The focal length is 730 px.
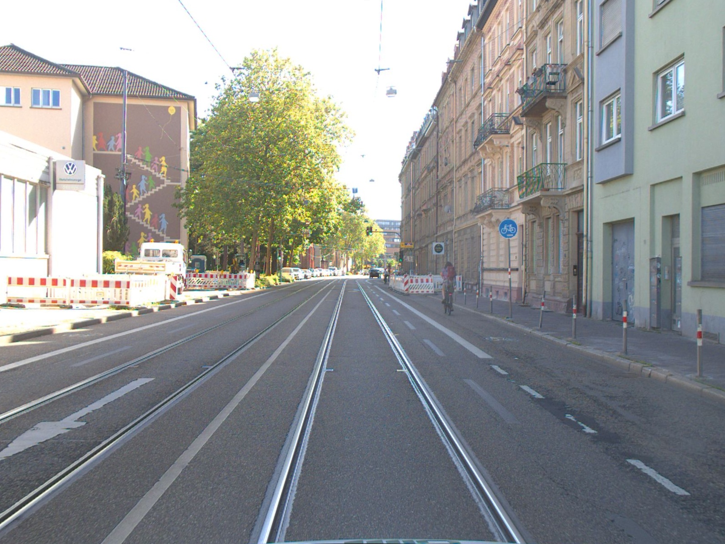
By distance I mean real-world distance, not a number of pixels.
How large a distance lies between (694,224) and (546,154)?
13021mm

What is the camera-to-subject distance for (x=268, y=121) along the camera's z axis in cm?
5593

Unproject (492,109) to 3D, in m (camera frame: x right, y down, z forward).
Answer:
(7.01, -8.34, 39.48)

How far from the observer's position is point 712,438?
7107mm

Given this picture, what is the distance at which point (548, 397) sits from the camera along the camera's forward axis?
30.4 ft

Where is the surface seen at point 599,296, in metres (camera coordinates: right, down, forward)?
(7.31, 0.71, 22.54)

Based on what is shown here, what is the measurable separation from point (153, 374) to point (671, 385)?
7.55 meters

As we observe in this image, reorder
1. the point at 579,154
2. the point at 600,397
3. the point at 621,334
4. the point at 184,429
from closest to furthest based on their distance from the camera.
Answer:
the point at 184,429 < the point at 600,397 < the point at 621,334 < the point at 579,154

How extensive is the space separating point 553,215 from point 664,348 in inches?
545

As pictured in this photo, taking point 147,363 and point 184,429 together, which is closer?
point 184,429

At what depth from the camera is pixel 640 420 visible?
800 cm

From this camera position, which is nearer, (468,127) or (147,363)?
(147,363)

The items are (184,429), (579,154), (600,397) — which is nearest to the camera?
(184,429)

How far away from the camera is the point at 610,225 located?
72.7ft

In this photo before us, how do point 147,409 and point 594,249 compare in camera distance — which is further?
point 594,249

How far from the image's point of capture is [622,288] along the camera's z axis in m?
21.5

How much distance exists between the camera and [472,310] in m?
28.5

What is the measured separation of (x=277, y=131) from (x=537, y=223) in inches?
1113

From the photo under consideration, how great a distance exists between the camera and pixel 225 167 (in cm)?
5083

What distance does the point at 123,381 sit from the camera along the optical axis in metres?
9.95

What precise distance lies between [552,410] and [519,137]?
26.2 meters

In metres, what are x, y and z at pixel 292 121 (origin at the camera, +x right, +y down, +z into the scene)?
(-5.22, -10.58, 54.06)

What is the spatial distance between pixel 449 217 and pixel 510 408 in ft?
159
